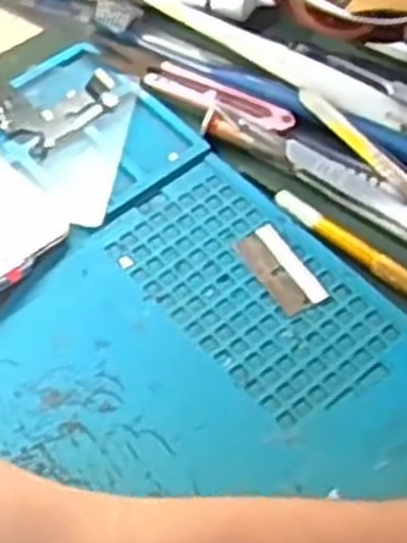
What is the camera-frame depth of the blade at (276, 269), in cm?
39.2
